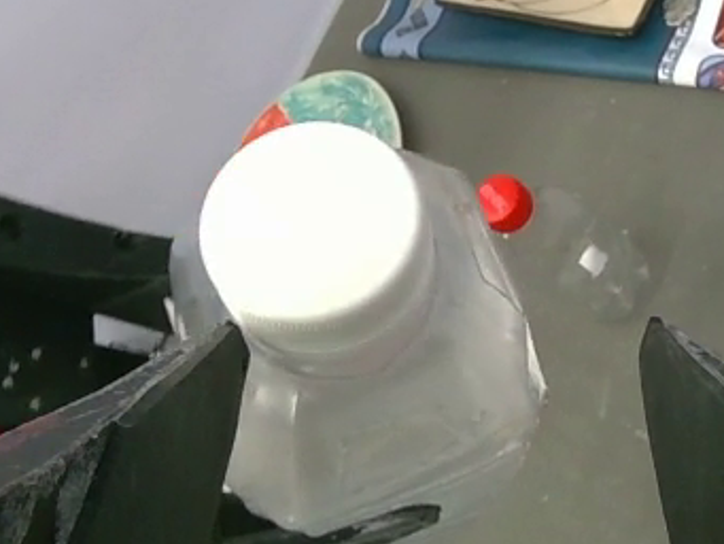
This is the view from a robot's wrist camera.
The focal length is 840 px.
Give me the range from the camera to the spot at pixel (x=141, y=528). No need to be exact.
Approximately 11 centimetres.
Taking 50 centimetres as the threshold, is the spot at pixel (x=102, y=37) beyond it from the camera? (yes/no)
yes
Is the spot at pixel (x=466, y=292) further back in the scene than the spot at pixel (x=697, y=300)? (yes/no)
no
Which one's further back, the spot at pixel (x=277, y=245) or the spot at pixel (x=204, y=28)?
I think the spot at pixel (x=204, y=28).
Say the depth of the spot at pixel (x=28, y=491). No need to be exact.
8 centimetres.
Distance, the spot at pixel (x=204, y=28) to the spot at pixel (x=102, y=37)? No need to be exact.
About 10 centimetres, straight-line.
